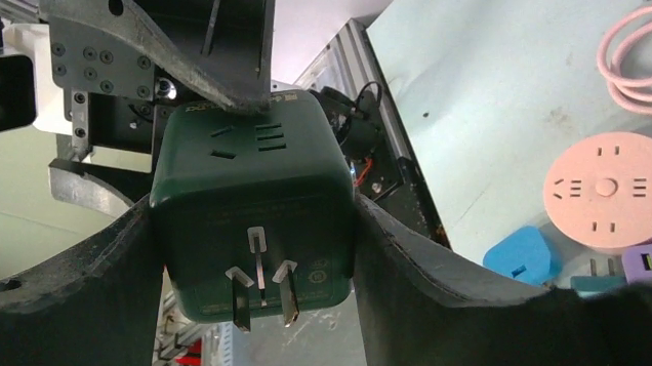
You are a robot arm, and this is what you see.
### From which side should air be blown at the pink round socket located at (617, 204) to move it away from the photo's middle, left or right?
left

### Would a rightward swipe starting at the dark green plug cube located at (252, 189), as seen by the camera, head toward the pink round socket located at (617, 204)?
yes

